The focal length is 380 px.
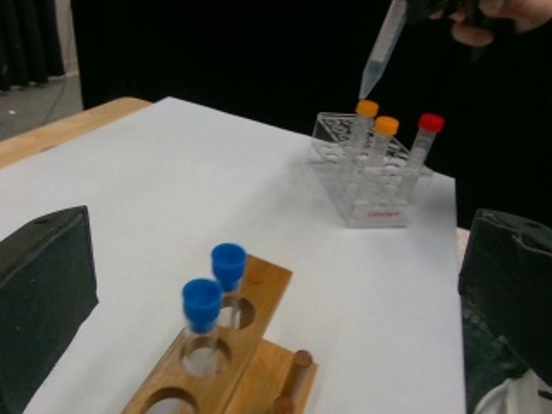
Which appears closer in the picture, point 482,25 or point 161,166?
point 482,25

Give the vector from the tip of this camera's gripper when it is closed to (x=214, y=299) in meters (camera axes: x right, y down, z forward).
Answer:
(-0.024, 0.029, 0.035)

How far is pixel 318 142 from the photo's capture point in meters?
0.534

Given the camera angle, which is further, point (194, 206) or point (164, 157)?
point (164, 157)

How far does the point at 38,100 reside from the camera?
2076mm

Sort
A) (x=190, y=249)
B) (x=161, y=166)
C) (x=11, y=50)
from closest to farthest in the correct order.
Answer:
(x=190, y=249)
(x=161, y=166)
(x=11, y=50)

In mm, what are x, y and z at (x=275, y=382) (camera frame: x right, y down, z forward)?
(-1, 112, 240)

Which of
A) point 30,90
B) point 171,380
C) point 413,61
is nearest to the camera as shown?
point 171,380

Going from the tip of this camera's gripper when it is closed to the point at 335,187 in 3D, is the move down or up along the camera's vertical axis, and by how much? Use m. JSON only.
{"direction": "up", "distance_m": 0.033}

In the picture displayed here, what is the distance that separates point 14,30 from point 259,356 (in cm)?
253.4

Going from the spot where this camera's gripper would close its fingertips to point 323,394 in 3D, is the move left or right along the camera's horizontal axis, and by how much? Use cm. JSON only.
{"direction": "right", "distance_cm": 3.3}

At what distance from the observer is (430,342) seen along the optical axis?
311 millimetres

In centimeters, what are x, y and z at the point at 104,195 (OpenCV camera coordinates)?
(-19.0, -1.2, 39.7)

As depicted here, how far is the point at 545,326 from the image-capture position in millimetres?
71

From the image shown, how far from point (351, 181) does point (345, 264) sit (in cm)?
10.6

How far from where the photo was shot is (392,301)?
0.343m

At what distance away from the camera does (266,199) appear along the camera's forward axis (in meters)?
0.448

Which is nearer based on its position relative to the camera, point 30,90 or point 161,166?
point 161,166

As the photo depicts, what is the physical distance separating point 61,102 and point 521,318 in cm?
249.2

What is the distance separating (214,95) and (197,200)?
39.66 inches

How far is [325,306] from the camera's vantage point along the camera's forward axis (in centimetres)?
32.2

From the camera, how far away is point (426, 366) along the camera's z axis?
0.957 ft

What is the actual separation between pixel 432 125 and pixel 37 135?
0.526 metres

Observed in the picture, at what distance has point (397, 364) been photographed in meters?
0.287

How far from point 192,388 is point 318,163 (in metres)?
0.432

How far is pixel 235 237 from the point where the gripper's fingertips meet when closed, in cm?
26.8

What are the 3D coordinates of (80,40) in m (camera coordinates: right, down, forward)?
(-0.748, -0.637, 1.361)
